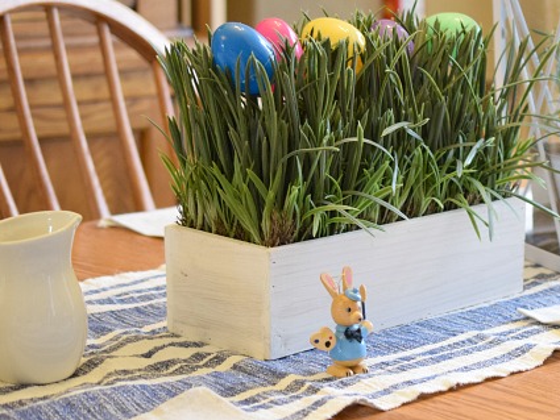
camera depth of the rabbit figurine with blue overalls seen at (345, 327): 1.5m
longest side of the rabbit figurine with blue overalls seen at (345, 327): 0.1m
